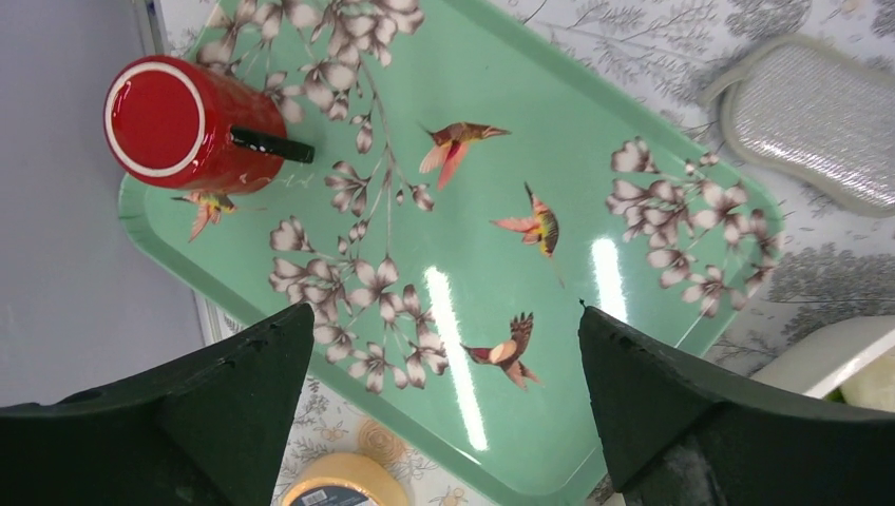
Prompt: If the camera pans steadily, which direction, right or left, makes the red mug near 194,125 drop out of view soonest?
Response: Right.

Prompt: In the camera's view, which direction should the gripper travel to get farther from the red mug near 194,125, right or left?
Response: Right.

